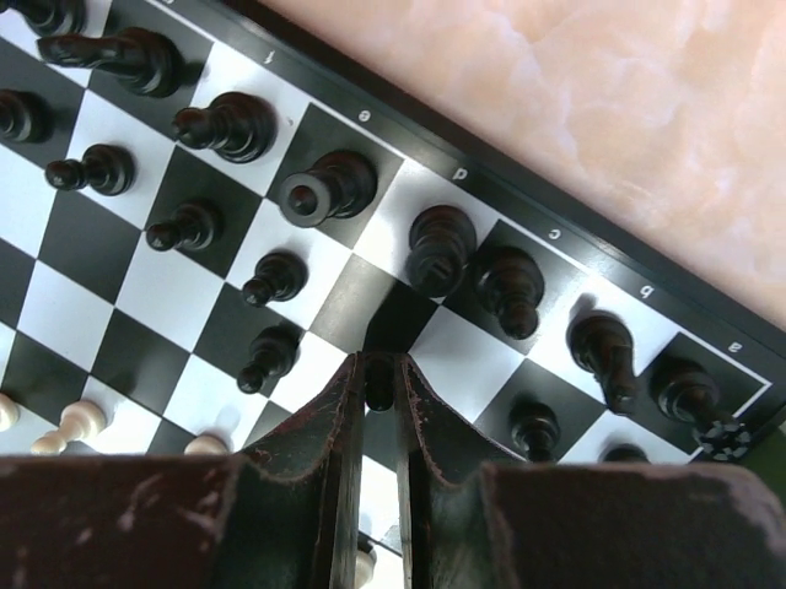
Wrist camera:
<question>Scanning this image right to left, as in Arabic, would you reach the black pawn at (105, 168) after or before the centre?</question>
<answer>after</answer>
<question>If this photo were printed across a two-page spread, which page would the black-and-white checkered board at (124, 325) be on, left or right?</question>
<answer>left</answer>
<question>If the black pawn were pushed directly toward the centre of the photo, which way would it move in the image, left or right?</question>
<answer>right</answer>
